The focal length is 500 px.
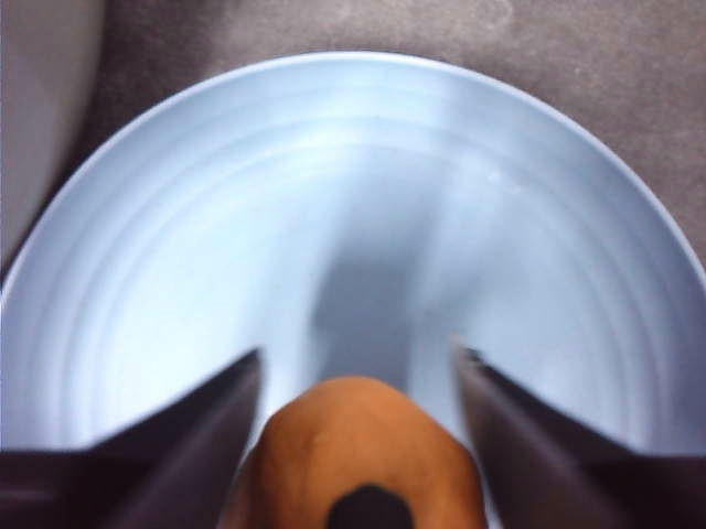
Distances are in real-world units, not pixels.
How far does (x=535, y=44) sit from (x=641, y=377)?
10.4 centimetres

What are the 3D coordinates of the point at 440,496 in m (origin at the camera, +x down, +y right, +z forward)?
(0.039, 0.013, 0.083)

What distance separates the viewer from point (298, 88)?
136 millimetres

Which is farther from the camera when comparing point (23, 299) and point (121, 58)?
point (121, 58)

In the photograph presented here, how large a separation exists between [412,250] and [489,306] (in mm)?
29

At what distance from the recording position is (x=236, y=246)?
0.155 metres

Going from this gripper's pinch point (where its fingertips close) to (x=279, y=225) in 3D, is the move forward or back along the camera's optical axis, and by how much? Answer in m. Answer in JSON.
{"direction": "forward", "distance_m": 0.020}

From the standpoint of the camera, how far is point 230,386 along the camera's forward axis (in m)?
0.104

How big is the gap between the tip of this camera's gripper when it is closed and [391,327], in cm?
2.1

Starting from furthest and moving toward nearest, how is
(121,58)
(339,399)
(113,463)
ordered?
(121,58) → (339,399) → (113,463)

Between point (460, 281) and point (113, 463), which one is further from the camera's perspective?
point (460, 281)

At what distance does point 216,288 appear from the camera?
156 millimetres

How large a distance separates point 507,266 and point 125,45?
142mm

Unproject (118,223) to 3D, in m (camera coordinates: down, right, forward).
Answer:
(-0.012, -0.072, 0.148)

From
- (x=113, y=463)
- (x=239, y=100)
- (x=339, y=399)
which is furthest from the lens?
(x=239, y=100)

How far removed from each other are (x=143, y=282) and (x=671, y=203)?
6.37 inches

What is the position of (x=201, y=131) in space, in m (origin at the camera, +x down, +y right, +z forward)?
(-0.037, -0.045, 0.140)

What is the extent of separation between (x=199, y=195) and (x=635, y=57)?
13.8 centimetres

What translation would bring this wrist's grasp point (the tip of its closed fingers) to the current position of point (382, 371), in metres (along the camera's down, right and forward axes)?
(0.007, 0.006, 0.018)

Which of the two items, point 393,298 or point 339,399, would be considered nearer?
point 339,399

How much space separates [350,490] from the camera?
0.077 metres

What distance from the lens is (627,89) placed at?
0.151 meters

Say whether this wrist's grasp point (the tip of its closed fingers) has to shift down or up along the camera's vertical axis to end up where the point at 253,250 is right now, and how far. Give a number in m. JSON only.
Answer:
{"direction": "up", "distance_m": 0.030}

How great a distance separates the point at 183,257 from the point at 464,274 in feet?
0.284

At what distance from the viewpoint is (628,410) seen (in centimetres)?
14.4

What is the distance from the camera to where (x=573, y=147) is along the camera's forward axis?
0.128 m

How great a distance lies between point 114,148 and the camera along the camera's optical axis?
137 mm
